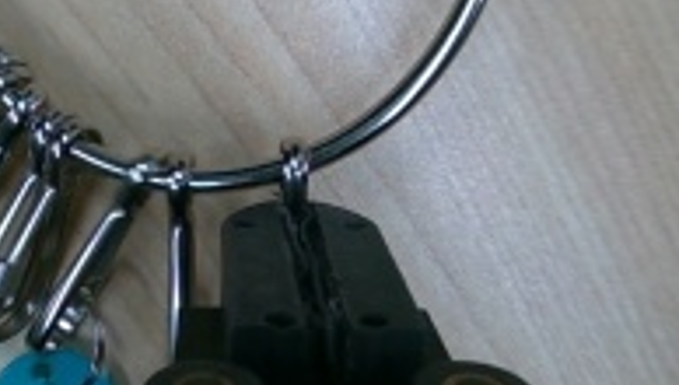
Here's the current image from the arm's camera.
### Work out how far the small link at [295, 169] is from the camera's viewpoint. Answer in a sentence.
The camera is 121 millimetres from the small link at [295, 169].

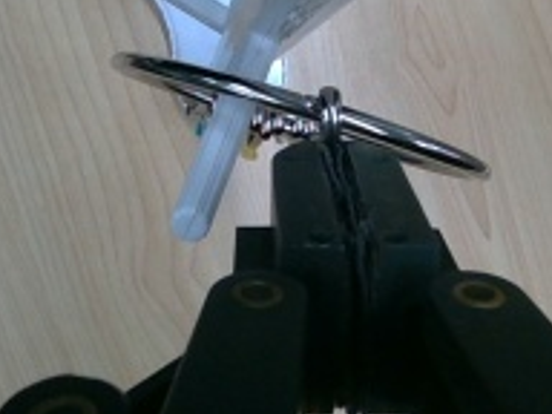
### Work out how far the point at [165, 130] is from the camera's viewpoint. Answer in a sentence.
The camera is 319 millimetres from the point at [165, 130].

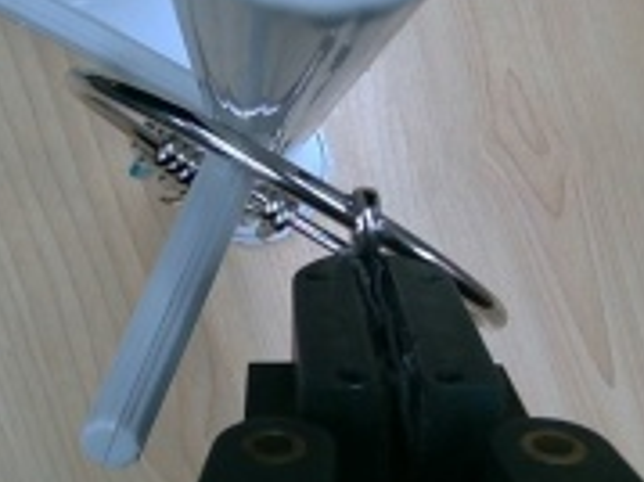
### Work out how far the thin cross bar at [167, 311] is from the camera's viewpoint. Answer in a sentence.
The camera is 92 millimetres from the thin cross bar at [167, 311].

